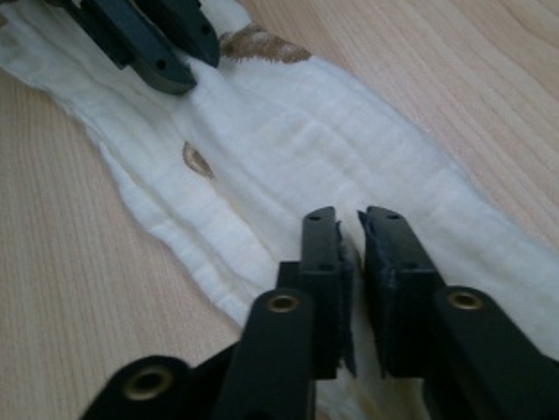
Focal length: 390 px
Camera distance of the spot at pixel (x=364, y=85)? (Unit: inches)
5.5 in from the camera.

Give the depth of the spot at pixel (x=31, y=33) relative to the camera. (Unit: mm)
177 mm, roughly.

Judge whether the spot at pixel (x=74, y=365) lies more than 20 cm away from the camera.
No.

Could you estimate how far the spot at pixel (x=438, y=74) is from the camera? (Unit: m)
Depth: 0.142 m.

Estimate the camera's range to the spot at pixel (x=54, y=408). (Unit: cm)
About 11.8 cm.

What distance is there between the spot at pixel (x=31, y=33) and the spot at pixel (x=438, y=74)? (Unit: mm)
That's roughly 171 mm.

